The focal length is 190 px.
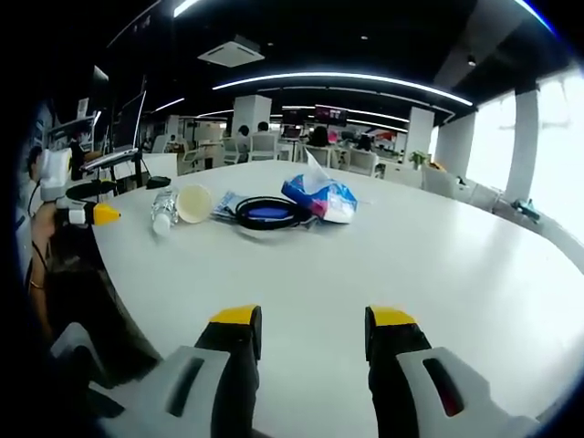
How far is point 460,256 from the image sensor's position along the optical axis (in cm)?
32.0

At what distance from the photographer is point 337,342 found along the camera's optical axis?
155 mm

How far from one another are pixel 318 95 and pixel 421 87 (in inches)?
124.88

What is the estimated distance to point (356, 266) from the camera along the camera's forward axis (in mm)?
272

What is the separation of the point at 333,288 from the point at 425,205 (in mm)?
635

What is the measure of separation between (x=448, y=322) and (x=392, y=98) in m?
6.51

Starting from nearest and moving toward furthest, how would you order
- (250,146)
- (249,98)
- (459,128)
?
1. (250,146)
2. (459,128)
3. (249,98)

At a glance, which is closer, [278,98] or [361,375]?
[361,375]

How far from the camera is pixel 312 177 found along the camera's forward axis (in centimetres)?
38.6

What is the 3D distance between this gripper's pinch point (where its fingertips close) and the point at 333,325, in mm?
68

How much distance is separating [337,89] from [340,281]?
6173mm

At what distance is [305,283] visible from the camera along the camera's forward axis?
0.753ft

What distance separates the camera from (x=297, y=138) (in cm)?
368.0

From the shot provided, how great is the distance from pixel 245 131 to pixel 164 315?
14.106ft

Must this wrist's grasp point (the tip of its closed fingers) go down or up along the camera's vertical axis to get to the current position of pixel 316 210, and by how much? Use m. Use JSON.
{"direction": "up", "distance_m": 0.079}

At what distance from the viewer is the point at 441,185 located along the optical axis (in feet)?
4.07

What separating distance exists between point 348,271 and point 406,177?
3.22 m

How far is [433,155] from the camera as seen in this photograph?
5028 mm

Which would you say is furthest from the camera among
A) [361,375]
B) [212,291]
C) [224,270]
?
[224,270]

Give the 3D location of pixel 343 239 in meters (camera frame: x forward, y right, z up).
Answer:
(0.344, 0.065, -0.029)

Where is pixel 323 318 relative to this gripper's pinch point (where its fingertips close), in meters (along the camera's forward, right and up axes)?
(0.054, 0.005, -0.043)

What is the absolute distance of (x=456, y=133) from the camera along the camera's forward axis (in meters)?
3.70

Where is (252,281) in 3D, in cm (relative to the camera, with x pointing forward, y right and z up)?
(22.1, -6.7, -7.0)

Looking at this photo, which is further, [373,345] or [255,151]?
[255,151]

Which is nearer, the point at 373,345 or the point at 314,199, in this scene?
the point at 373,345

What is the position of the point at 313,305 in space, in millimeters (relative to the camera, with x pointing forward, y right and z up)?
(199, 7, -90)

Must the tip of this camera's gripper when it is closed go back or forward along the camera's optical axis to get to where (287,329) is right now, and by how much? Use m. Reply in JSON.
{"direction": "forward", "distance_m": 0.037}
